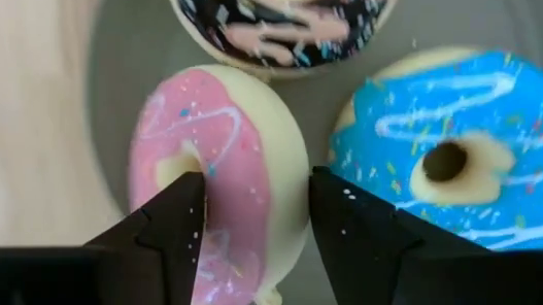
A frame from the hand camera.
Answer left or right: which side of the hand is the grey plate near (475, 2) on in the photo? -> right
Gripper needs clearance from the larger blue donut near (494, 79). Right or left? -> left
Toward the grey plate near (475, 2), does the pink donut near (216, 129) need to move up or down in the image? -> up
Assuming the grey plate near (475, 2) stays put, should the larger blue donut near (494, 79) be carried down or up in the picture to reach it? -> up
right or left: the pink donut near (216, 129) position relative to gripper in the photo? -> left
